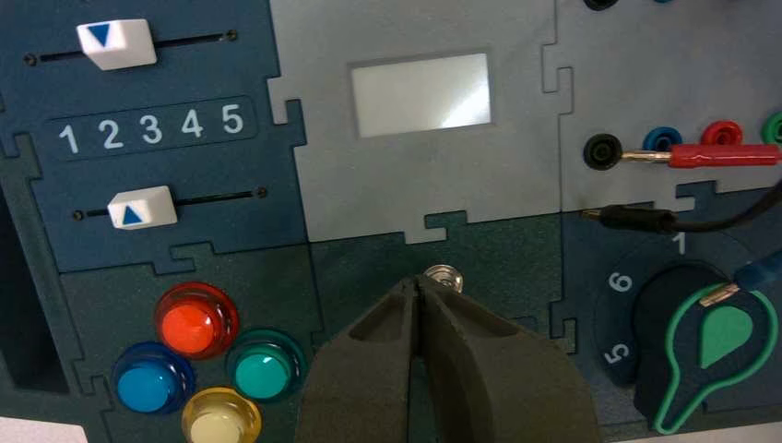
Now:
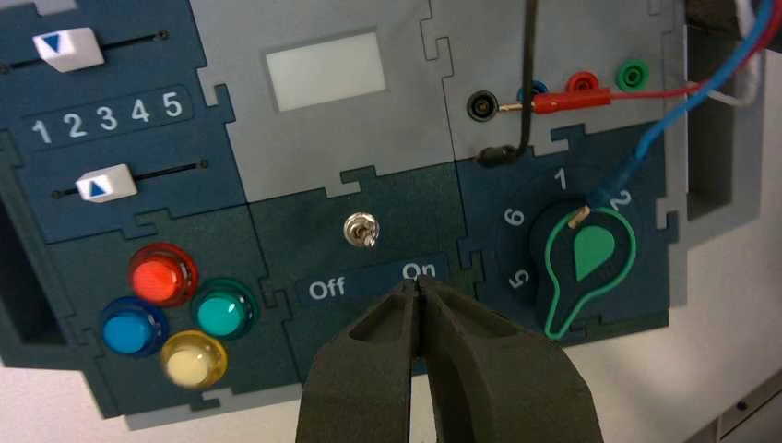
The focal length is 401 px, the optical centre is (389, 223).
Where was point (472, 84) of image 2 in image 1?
[594, 125]
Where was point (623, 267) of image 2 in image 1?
[759, 356]
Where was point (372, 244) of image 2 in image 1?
hidden
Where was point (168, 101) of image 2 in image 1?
[227, 115]
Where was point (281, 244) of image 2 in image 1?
[343, 294]
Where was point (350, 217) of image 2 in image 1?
[430, 268]
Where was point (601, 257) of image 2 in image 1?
[734, 343]
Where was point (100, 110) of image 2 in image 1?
[144, 119]
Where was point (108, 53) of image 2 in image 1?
[162, 51]
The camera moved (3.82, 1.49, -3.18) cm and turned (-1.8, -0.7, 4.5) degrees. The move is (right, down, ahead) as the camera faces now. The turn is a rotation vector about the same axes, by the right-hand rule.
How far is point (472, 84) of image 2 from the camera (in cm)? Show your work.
Match in image 1: (594, 125)
Lens distortion: small
Without the rotation = (594, 125) rotated by (1.8, 0.7, -4.5) degrees = (593, 95)
Disparity in x = 593 − 472 = 121 px
Pixels from centre = 593 − 389 = 204 px
Depth = (focal length × move right − pixels from centre × move ahead) ÷ disparity = (401 × 3.82 − 204 × (-3.18)) ÷ 121 = (1531.82 − (-648.72)) ÷ 121 = 2180.54 ÷ 121 = 18.0 cm
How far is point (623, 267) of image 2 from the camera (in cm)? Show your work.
Match in image 1: (759, 356)
Lens distortion: small
Without the rotation = (759, 356) rotated by (1.8, 0.7, -4.5) degrees = (774, 314)
Disparity in x = 774 − 623 = 151 px
Pixels from centre = 774 − 389 = 385 px
Depth = (focal length × move right − pixels from centre × move ahead) ÷ disparity = (401 × 3.82 − 385 × (-3.18)) ÷ 151 = (1531.82 − (-1224.3)) ÷ 151 = 2756.12 ÷ 151 = 18.3 cm
